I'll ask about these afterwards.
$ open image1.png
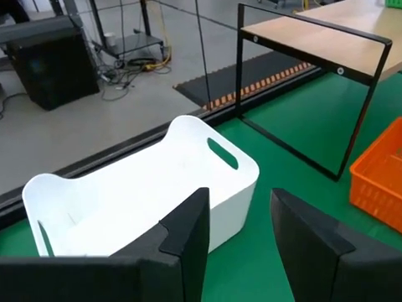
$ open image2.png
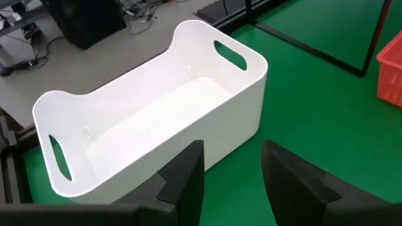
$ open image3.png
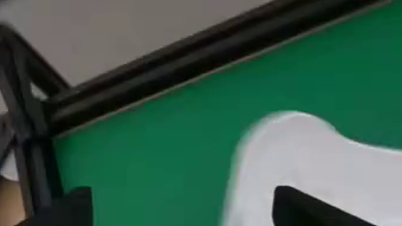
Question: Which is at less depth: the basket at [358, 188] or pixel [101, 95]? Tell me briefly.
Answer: I'd say the basket at [358, 188].

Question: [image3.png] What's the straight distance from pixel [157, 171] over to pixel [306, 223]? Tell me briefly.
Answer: Somewhere around 0.16 m.

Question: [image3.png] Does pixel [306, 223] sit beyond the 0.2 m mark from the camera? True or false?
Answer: false

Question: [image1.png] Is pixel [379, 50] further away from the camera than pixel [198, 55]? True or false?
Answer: false

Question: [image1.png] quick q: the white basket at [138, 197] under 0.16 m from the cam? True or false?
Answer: false

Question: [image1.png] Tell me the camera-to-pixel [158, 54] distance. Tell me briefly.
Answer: About 3.09 m.

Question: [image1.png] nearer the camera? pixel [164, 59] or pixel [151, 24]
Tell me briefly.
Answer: Pixel [164, 59], by the look of it.

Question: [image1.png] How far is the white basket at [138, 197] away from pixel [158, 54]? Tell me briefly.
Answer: Somewhere around 3.01 m.

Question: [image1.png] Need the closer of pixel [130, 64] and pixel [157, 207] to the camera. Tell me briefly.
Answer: The nearer one is pixel [157, 207].

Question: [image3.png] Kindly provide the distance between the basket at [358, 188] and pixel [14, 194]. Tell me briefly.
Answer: Somewhere around 0.21 m.

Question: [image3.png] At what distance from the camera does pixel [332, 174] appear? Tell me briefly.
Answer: It's roughly 0.22 m from the lens.

